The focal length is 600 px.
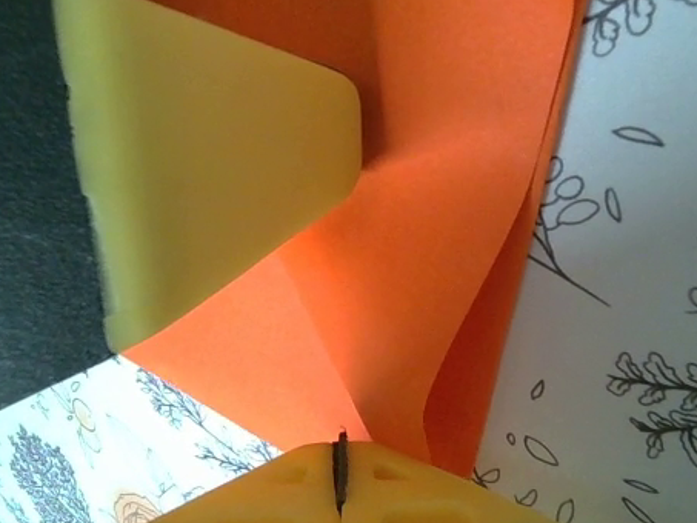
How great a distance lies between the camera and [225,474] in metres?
0.135

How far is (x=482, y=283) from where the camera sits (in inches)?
3.15

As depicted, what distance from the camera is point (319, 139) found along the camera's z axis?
0.235ft

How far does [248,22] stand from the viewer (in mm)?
88

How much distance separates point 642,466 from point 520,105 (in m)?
0.048

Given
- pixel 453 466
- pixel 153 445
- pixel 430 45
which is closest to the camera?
pixel 430 45

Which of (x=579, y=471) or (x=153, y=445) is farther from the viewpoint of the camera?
(x=153, y=445)

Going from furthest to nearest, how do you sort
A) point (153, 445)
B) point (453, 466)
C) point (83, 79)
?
point (153, 445) → point (453, 466) → point (83, 79)

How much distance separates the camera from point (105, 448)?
0.555 ft

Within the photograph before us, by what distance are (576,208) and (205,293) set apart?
0.142 feet

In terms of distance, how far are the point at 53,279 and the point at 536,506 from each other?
0.238 feet

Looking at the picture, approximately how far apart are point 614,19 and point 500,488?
2.60 inches

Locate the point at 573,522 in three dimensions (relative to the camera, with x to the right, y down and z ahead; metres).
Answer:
(0.031, 0.037, 0.086)

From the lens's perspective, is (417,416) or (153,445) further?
(153,445)

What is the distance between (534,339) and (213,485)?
9.3 cm

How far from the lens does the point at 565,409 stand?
3.16 inches

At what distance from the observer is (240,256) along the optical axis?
65mm

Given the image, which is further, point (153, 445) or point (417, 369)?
point (153, 445)

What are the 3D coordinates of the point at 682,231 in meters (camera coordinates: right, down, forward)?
(0.036, -0.003, 0.065)

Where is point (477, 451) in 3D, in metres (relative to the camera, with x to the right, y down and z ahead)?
(0.019, 0.028, 0.091)

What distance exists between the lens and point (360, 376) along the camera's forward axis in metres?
0.097

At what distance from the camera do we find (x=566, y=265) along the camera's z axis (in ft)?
0.240
